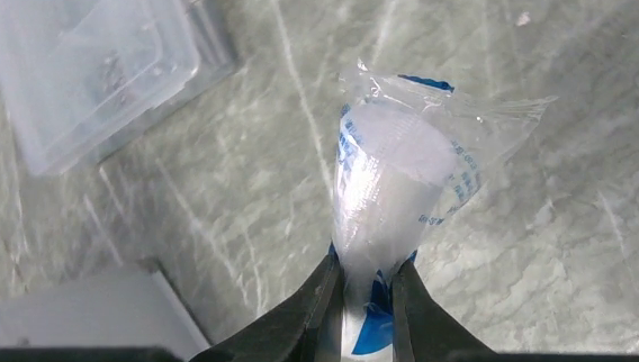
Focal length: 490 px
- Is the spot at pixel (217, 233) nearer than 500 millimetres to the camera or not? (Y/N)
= Y
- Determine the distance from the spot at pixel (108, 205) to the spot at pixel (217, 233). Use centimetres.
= 13
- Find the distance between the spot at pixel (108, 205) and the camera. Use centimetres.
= 43
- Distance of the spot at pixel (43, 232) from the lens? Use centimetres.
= 51
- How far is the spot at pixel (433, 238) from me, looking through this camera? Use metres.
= 0.24
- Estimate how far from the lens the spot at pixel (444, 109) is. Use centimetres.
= 13
